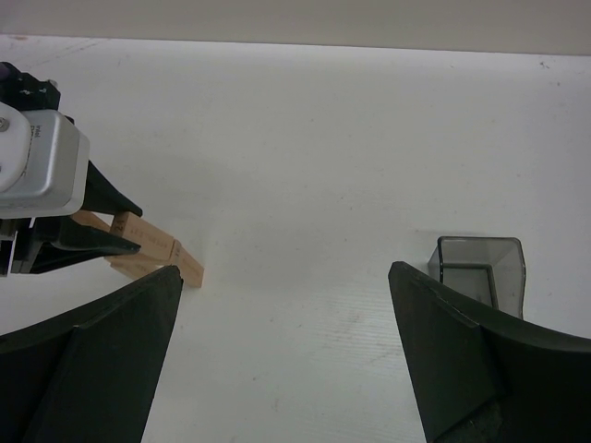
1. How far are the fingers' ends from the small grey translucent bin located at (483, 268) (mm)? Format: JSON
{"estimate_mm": 342}
